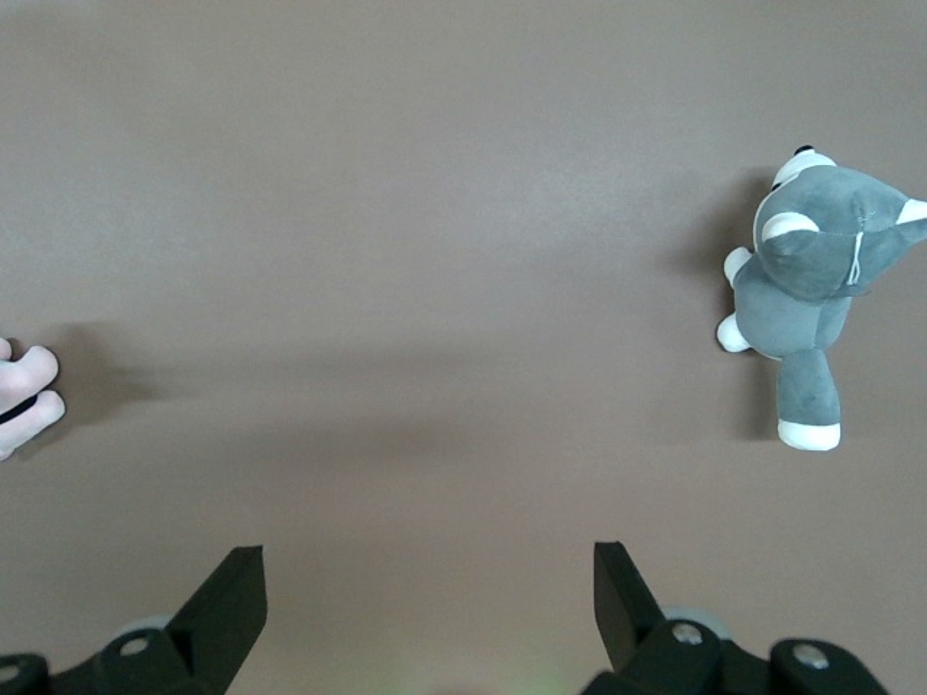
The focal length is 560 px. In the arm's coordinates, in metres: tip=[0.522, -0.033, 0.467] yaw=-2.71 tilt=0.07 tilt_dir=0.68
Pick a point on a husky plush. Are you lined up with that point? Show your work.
Husky plush: pixel (832, 228)
Spot straight below the gripper: (481, 347)
Gap right in the picture ≈ 0.287 m
Gap up in the picture ≈ 0.116 m
Picture right, in the arm's axes = (cos(yaw), sin(yaw)) = (cos(-2.71), sin(-2.71)) = (-0.908, -0.418)
Picture up, in the arm's axes = (-sin(yaw), cos(yaw)) = (0.418, -0.908)
Move = gap right · picture right + gap up · picture up = 0.287 · (-0.908, -0.418) + 0.116 · (0.418, -0.908) = (-0.212, -0.225) m
Goal = tip + move = (0.522, -0.033) + (-0.212, -0.225) = (0.310, -0.258) m
Length of the move = √((-0.212)² + (-0.225)²) = 0.309 m
Lined up (within 0.02 m)? 0.309 ≥ 0.02, so no
